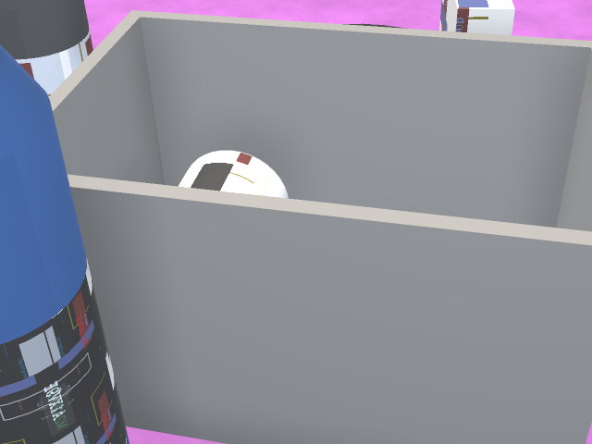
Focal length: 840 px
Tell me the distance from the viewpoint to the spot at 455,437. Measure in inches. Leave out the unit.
17

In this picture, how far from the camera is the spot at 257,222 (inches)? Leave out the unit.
15

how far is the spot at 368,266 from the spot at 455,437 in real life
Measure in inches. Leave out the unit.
5

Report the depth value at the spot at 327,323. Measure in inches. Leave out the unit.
16

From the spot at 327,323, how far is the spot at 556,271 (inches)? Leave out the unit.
4

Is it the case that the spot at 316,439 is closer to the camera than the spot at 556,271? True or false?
False

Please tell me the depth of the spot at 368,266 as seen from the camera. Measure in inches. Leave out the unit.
15

